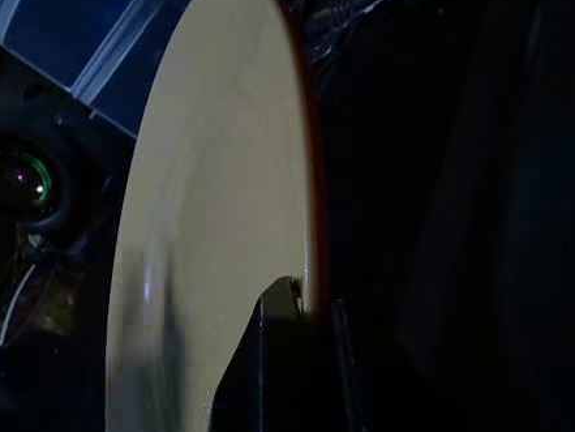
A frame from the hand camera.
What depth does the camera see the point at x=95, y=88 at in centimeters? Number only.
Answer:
46.3
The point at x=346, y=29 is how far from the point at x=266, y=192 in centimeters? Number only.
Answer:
22.2
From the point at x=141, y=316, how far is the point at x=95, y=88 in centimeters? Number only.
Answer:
30.4
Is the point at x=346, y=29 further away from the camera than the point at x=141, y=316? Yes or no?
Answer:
Yes.
